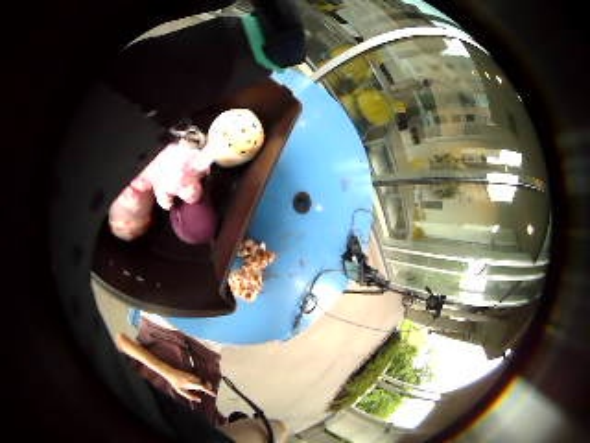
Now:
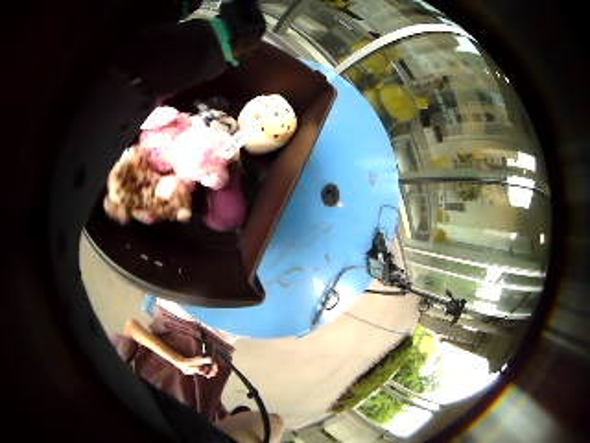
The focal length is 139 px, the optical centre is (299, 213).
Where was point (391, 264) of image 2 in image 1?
[366, 266]
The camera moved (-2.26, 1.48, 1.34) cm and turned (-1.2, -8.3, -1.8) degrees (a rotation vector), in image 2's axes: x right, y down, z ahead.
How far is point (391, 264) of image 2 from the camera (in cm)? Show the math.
In image 1: (366, 266)
Lens distortion: too large to triangulate
Depth ≈ 48.0 cm
